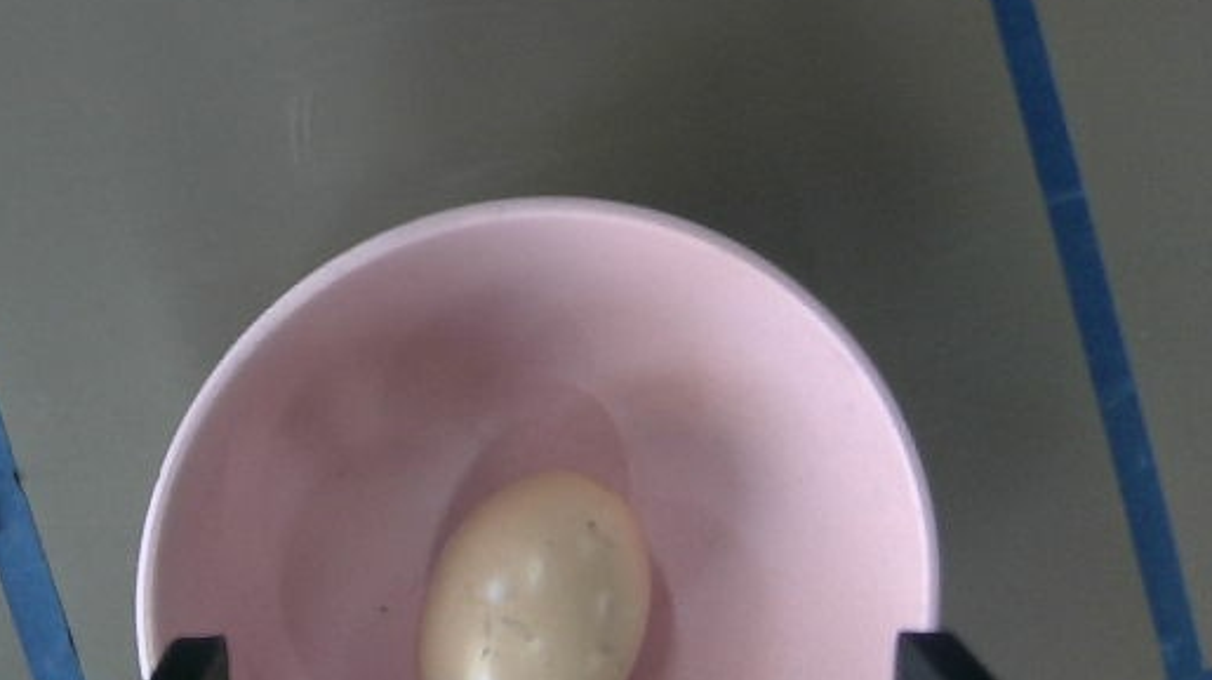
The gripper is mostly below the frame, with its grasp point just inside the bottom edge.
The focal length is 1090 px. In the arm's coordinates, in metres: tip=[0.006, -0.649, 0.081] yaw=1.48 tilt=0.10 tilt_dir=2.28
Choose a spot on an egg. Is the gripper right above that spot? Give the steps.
Egg: pixel (540, 589)
Going straight down, the gripper lands at: (518, 566)
Error right in the image ≈ 0.003 m
Error up in the image ≈ -0.005 m
Image right, in the arm's axes = (cos(yaw), sin(yaw)) = (cos(1.48), sin(1.48)) = (0.091, 0.996)
Image up, in the arm's axes = (-sin(yaw), cos(yaw)) = (-0.996, 0.091)
Move = error right × image right + error up × image up = 0.003 × (0.091, 0.996) + (-0.005) × (-0.996, 0.091) = (0.005, 0.003) m
New position = tip + move = (0.006, -0.649) + (0.005, 0.003) = (0.011, -0.646) m
Distance to move = √(0.005² + 0.003²) = 0.006 m
Lined up (within 0.02 m)? 0.006 < 0.02, so yes
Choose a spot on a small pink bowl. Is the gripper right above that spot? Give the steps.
Small pink bowl: pixel (497, 342)
Going straight down, the gripper lands at: (518, 566)
Error right in the image ≈ -0.003 m
Error up in the image ≈ 0.041 m
Image right, in the arm's axes = (cos(yaw), sin(yaw)) = (cos(1.48), sin(1.48)) = (0.091, 0.996)
Image up, in the arm's axes = (-sin(yaw), cos(yaw)) = (-0.996, 0.091)
Move = error right × image right + error up × image up = -0.003 × (0.091, 0.996) + 0.041 × (-0.996, 0.091) = (-0.041, 0.001) m
New position = tip + move = (0.006, -0.649) + (-0.041, 0.001) = (-0.035, -0.648) m
Distance to move = √((-0.041)² + 0.001²) = 0.041 m
Lined up (within 0.02 m)? 0.041 ≥ 0.02, so no
